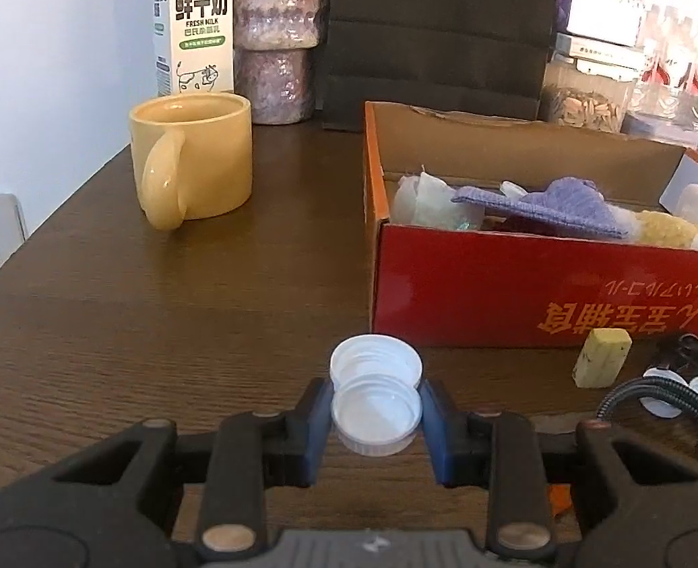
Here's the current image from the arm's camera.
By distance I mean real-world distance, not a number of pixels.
Q: how far is it the spot at (101, 268) to the spot at (387, 148)
A: Approximately 256 millimeters.
Q: Which of the spot at (387, 148) and the spot at (114, 11) is at the front, depth-wise?
A: The spot at (387, 148).
Q: The spot at (529, 168) or the spot at (100, 282), farther from camera?
A: The spot at (529, 168).
